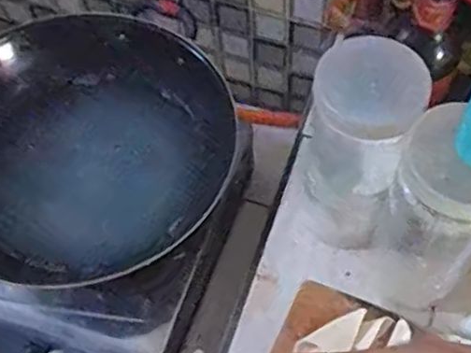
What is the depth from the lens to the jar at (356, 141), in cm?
55.0
